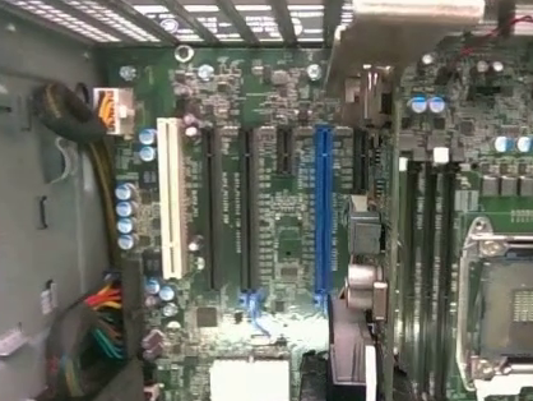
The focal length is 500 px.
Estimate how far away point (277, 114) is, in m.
0.271
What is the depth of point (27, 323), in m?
0.209
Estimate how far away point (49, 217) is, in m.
0.225
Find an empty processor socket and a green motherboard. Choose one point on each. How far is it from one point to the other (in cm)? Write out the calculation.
Empty processor socket: pixel (527, 312), depth ≈ 28.5 cm
Green motherboard: pixel (283, 259), depth ≈ 28.1 cm
Gap in the image plane ≈ 14.2 cm
Depth gap = 28.5 - 28.1 = 0.4 cm
Straight-line distance = √(gap in the image plane² + depth gap²) = √(14.2² + 0.4²) = 14.2 cm
